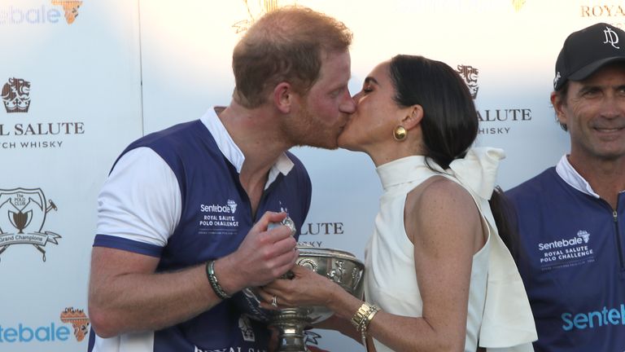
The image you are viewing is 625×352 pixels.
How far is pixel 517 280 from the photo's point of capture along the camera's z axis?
559 cm

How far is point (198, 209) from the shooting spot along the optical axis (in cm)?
556

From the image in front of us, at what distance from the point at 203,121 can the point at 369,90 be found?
0.56m

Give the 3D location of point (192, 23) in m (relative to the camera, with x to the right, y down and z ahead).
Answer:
(-0.47, -0.60, 7.06)

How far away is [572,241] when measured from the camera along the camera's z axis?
672 cm

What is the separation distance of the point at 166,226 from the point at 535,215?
1925 mm

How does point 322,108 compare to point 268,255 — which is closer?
point 268,255

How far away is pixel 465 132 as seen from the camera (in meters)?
5.67

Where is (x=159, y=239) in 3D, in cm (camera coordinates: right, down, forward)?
(-46, 19, 538)

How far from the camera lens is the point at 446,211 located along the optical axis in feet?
17.1

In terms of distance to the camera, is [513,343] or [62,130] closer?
[513,343]

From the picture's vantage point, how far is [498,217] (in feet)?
19.1

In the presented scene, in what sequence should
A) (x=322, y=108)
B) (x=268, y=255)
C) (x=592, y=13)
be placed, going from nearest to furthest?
1. (x=268, y=255)
2. (x=322, y=108)
3. (x=592, y=13)

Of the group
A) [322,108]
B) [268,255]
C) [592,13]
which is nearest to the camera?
[268,255]

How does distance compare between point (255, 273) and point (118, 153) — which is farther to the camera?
point (118, 153)

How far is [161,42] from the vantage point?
7051 millimetres

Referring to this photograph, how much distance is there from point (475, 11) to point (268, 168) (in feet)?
4.64

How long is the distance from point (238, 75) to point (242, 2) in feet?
3.53

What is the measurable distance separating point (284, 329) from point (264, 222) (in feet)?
1.97

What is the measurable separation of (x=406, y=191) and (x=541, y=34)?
1.84 meters

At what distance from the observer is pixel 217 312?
5.70 meters

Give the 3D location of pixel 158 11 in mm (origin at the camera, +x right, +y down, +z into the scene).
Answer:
(-604, -643, 7047)

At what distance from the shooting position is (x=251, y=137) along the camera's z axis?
596 centimetres
